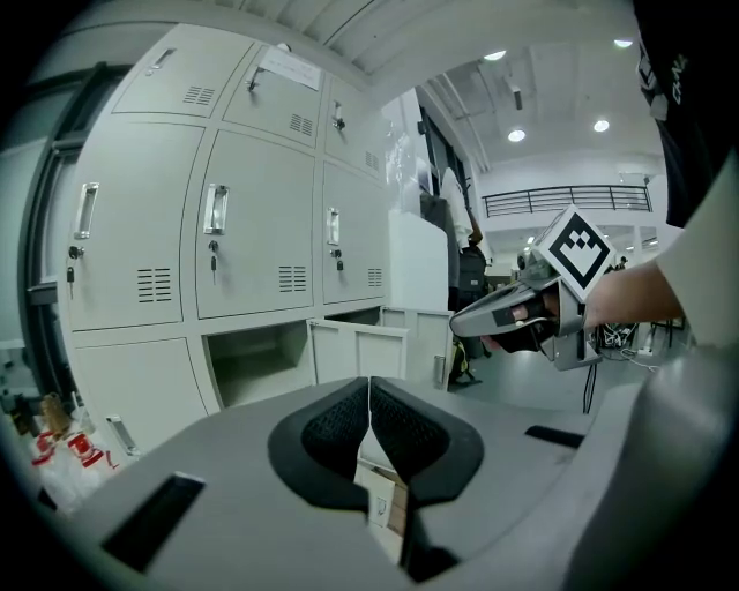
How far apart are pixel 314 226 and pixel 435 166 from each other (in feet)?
12.06

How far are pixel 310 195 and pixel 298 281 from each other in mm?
237

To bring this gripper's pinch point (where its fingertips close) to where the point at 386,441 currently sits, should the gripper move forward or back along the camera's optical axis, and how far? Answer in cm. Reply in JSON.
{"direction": "back", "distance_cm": 2.8}

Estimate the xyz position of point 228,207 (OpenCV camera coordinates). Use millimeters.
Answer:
(-301, -183, 292)

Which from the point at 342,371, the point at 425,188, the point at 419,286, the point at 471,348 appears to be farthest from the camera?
the point at 425,188

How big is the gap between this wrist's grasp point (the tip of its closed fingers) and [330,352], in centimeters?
35.5

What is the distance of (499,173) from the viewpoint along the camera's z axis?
4.92 metres

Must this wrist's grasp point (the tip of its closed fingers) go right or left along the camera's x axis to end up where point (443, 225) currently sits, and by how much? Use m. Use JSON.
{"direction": "right", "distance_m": 0.589}

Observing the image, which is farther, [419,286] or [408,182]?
[408,182]

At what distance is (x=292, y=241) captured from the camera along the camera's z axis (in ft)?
1.34

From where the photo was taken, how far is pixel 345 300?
0.54 meters

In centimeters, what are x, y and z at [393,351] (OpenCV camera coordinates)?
(4.9, 12.1, 34.9)

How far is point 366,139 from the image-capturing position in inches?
22.56

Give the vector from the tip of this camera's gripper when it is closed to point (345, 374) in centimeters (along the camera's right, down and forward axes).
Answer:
(-6.7, 15.2, 30.3)

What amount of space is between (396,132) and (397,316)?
109.6 centimetres

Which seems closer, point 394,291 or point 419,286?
point 394,291

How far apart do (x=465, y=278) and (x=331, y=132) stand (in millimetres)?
1322

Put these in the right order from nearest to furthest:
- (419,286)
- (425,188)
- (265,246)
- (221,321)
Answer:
(221,321) < (265,246) < (419,286) < (425,188)

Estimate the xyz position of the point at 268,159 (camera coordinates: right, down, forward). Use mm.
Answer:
(-250, -331, 337)

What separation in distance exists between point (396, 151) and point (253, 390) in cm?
129.3

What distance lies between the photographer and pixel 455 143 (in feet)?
13.02

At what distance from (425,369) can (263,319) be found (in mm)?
532

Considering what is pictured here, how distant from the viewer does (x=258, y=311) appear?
35.5cm

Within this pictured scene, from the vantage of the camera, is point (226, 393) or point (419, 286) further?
point (419, 286)

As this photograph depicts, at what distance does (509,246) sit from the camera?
532.3 cm

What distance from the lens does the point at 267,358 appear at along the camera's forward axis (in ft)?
2.15

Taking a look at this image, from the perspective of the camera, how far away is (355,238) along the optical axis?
21.75 inches
